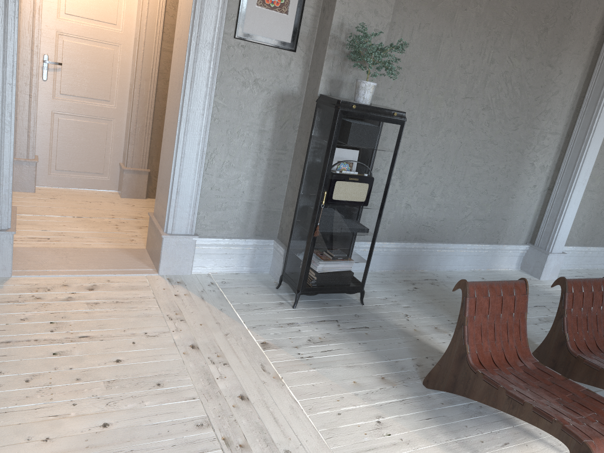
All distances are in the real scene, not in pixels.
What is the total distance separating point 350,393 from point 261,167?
180 cm

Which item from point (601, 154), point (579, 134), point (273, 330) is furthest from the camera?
point (601, 154)

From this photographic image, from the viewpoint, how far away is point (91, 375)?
2544mm

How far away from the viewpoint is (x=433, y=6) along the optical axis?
4.08m

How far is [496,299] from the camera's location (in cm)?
293

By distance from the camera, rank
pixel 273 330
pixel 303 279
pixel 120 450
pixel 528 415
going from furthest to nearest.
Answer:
pixel 303 279 > pixel 273 330 > pixel 528 415 > pixel 120 450

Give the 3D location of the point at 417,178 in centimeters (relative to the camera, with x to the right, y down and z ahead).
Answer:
(82, -43, 462)

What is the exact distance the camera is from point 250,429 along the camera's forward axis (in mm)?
2412

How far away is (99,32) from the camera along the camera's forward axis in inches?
189

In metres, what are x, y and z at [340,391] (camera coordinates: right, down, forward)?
(0.09, 0.90, 2.85)

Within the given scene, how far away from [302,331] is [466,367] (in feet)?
3.57

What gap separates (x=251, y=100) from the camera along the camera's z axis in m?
3.66

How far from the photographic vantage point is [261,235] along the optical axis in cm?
408

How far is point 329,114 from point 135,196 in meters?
2.74

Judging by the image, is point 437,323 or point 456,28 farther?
point 456,28

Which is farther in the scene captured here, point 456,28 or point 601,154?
point 601,154

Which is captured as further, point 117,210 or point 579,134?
point 579,134

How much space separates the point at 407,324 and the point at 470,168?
1812 millimetres

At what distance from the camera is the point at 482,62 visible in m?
4.51

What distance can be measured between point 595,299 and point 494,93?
2134mm

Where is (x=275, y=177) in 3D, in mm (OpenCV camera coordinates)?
(-375, -373, 3961)

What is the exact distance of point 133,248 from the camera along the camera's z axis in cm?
407

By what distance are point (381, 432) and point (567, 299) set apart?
1498 millimetres
